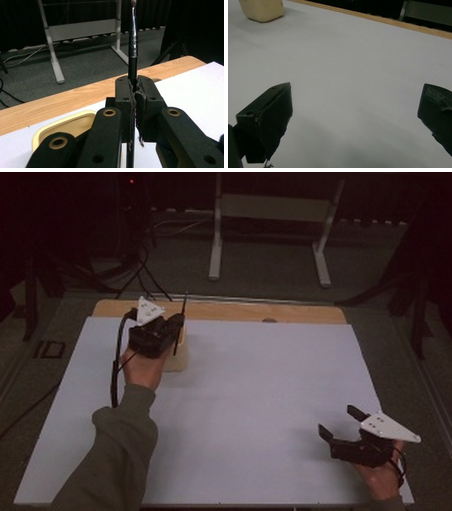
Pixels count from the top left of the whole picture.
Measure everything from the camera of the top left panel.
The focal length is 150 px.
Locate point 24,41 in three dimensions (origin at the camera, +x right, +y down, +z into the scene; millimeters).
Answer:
(-1059, -512, 1870)

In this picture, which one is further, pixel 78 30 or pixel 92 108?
pixel 78 30

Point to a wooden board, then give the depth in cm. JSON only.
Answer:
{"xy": [40, 105], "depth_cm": 38.5}

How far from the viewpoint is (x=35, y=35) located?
187.8 centimetres

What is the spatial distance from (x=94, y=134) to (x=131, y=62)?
0.058 meters

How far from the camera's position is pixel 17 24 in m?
1.737

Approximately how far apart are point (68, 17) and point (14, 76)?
85.7 cm

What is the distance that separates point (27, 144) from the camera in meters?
0.281

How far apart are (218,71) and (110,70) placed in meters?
1.176

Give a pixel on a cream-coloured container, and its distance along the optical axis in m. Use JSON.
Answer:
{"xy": [61, 127], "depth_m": 0.190}

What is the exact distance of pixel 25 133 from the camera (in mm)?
299

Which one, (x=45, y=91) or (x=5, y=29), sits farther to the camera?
(x=5, y=29)

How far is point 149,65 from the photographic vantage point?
166.5cm

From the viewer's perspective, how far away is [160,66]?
532 millimetres

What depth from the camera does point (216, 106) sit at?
35.8cm

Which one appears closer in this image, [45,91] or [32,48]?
[45,91]

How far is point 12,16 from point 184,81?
1923 mm

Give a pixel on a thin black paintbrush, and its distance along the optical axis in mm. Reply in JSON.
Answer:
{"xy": [132, 42], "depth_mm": 101}

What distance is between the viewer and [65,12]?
1704 millimetres

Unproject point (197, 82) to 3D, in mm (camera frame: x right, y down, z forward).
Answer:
(250, -5, 430)
